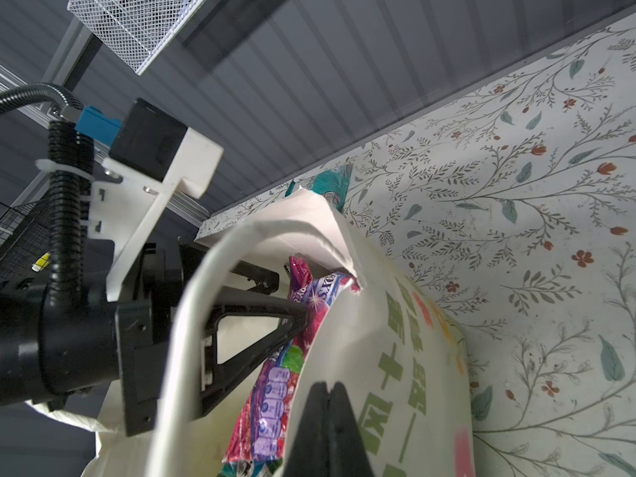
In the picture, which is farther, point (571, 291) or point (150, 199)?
point (571, 291)

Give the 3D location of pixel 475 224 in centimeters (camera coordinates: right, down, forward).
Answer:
(20.5, -1.7, 37.1)

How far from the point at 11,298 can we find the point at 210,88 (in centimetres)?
58.5

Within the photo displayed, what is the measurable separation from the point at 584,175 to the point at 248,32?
548 mm

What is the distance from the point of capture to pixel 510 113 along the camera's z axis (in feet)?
1.363

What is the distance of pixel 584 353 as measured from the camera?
250mm

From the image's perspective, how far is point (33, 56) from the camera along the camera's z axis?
2.074 ft

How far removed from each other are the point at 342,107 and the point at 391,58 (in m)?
0.133

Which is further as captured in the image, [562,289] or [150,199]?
[562,289]

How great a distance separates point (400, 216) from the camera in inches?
17.95

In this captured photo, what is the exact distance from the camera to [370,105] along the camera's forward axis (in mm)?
593

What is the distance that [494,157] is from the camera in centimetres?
39.9

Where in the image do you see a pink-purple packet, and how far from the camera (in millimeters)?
(271, 393), 184 millimeters

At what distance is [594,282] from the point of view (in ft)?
0.877

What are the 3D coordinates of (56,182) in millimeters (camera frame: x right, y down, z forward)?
(-123, -25, 141)

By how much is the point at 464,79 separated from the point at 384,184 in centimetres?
23.8

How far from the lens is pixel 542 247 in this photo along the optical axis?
30.9 centimetres

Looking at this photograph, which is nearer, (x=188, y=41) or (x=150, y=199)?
(x=150, y=199)
